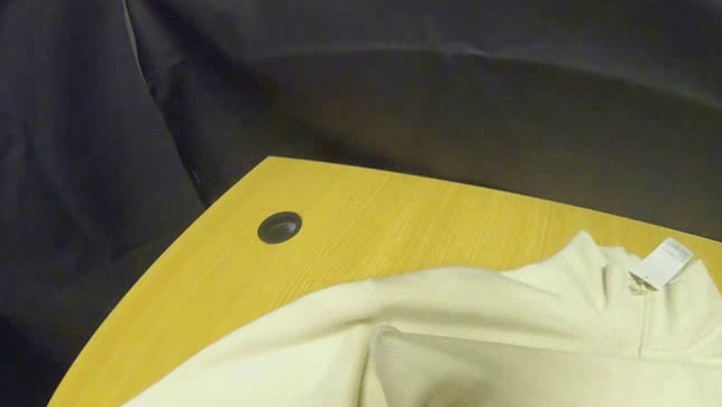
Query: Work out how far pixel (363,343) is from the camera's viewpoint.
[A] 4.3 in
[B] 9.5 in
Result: B
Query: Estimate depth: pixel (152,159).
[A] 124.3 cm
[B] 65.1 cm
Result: B
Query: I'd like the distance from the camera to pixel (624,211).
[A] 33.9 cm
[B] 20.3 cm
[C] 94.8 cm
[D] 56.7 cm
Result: A
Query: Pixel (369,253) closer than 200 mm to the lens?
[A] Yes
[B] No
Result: B
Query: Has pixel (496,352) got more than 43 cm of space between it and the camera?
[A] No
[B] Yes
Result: A
